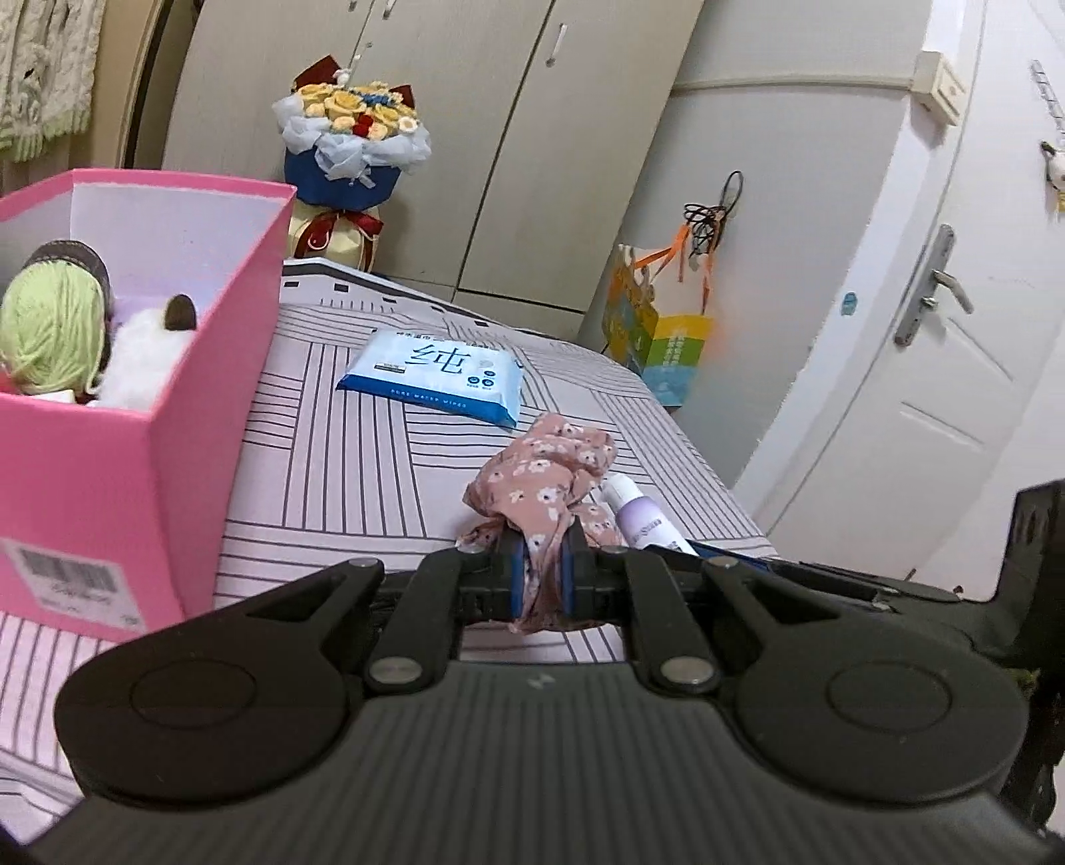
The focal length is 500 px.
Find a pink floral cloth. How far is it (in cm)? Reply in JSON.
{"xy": [534, 484], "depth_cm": 13.9}
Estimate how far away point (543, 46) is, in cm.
84.3
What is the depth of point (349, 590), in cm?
8.0
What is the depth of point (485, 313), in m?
1.157
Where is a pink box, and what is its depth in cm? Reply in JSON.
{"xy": [131, 563], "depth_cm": 9.9}
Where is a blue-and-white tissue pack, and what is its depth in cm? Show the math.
Location: (412, 367)
Endpoints: (359, 354), (520, 392)
Size in the image = √((520 − 359)² + (392 − 354)²) = 165 px
Real size ≈ 11.9 cm
Distance from the camera = focal length × real size ÷ size in the image = 500 × 11.9 ÷ 165 = 36.1 cm
